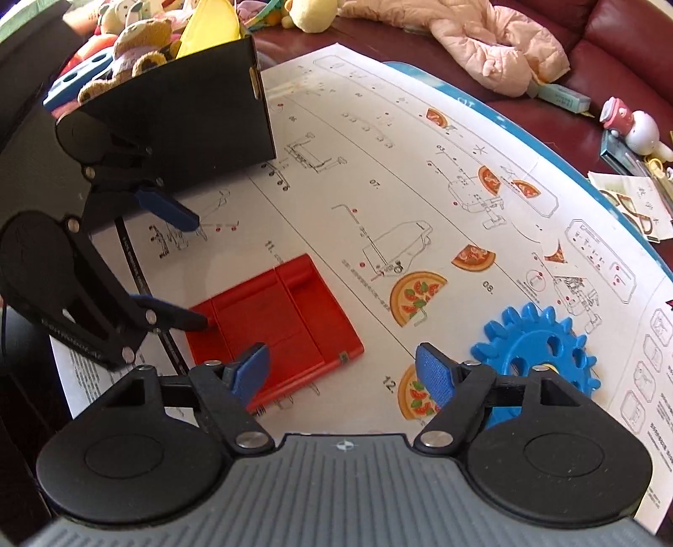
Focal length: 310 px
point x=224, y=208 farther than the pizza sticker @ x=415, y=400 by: 6.7 centimeters.
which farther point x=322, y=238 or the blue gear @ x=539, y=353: Point x=322, y=238.
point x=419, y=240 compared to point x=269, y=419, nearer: Point x=269, y=419.
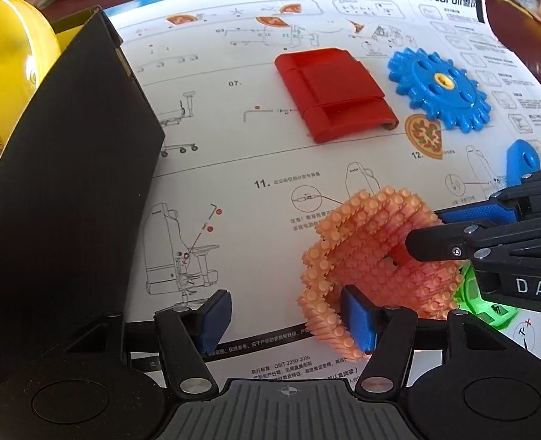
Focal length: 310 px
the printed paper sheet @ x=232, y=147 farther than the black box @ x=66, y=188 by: 11.6 centimeters.
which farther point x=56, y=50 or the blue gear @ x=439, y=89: The blue gear @ x=439, y=89.
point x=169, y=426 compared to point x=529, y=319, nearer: Point x=169, y=426.
